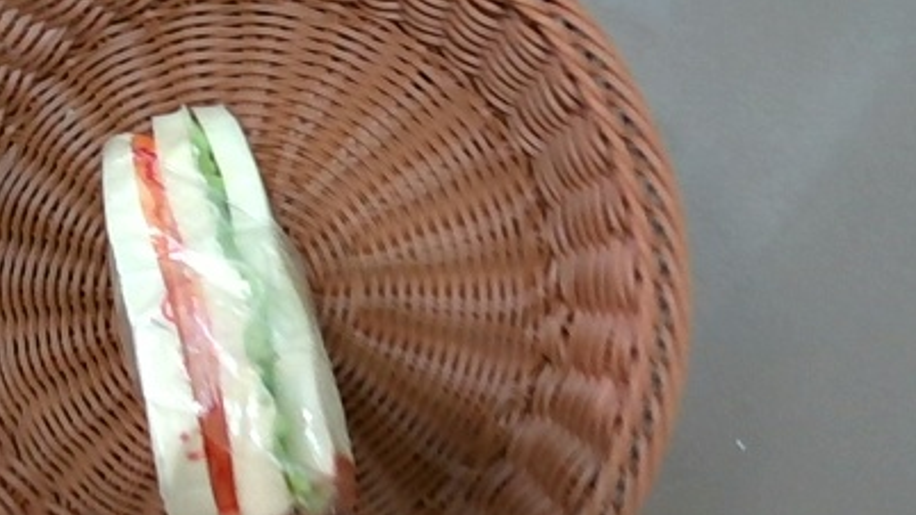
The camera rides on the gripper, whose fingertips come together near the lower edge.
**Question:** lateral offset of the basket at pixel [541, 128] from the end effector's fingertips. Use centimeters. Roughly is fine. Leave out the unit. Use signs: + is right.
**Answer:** +7

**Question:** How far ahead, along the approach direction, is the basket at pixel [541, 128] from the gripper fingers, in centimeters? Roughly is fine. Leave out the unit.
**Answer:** 15

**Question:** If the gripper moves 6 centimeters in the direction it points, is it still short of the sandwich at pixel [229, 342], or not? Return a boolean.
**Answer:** True

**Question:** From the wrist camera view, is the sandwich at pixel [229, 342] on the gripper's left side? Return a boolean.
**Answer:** True

